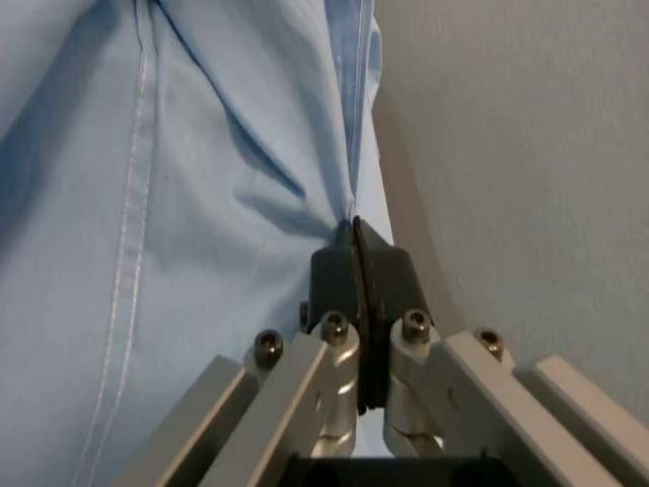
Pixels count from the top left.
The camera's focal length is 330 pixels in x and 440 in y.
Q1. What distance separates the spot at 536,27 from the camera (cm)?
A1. 35.4

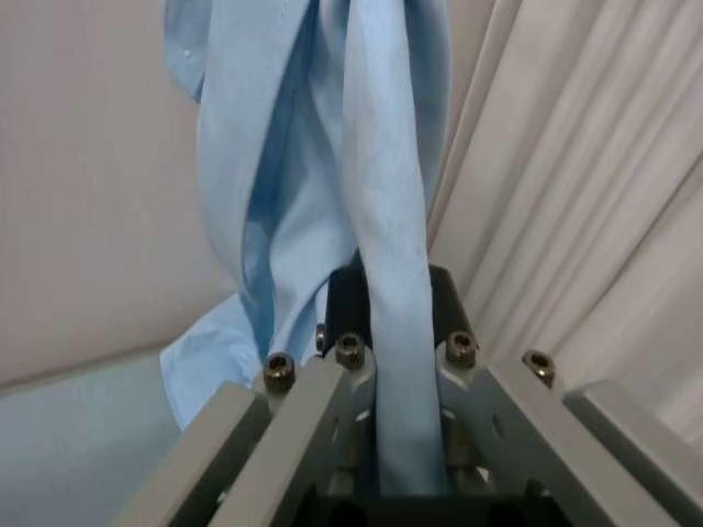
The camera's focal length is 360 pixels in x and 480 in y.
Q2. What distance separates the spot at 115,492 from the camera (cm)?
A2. 51.2

